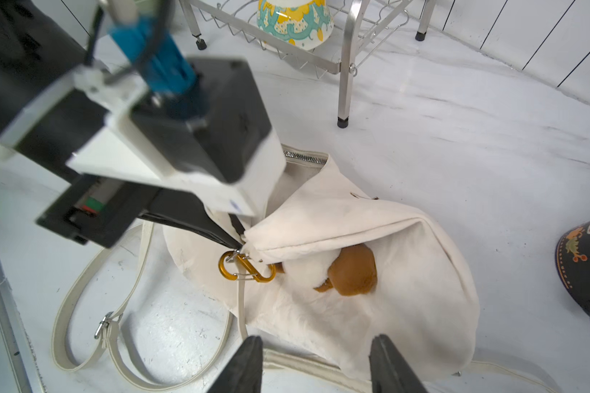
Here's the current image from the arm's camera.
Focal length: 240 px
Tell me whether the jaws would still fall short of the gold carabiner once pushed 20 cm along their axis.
Nope
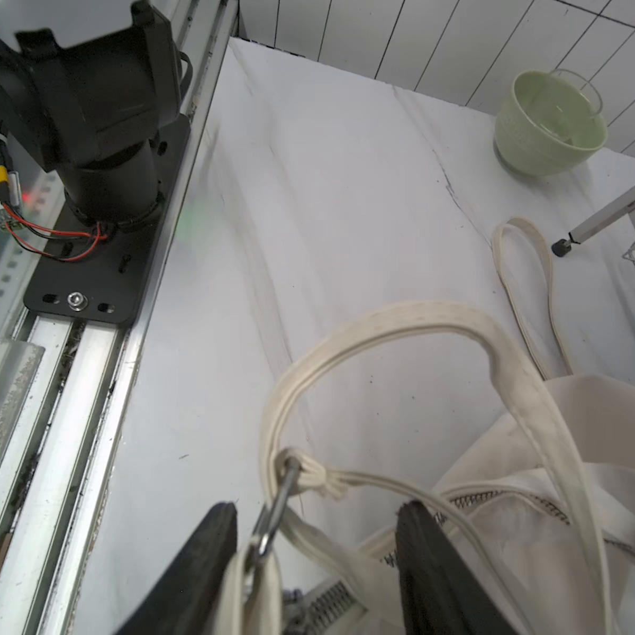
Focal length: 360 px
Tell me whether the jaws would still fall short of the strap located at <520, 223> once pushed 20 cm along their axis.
Yep
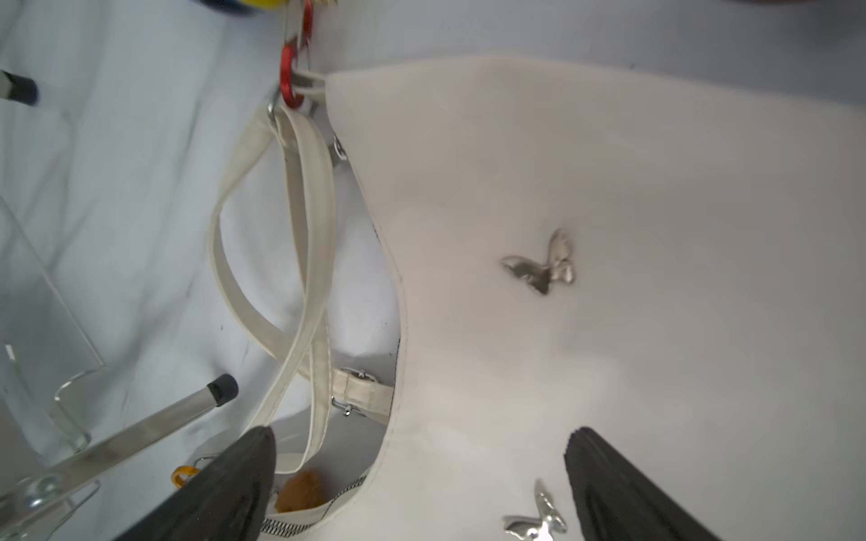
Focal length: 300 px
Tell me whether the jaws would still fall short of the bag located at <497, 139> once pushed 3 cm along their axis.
Yep
